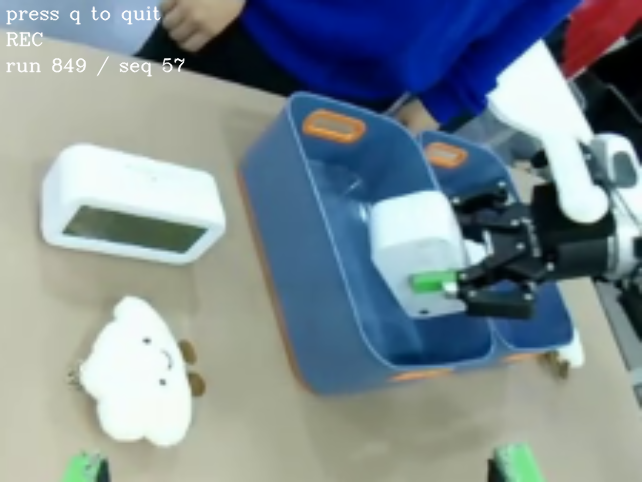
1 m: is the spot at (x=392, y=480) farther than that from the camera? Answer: no
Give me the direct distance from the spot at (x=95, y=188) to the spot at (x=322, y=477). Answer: Straight line: 0.302 m.
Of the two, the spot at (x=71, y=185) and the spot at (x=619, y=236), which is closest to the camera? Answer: The spot at (x=71, y=185) is in front.
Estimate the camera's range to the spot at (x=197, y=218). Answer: It's about 0.502 m away.
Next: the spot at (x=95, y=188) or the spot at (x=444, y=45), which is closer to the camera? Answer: the spot at (x=95, y=188)
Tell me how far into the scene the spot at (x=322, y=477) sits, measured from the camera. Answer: Looks like 0.546 m.
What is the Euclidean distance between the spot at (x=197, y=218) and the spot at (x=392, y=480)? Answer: The distance is about 0.307 m.
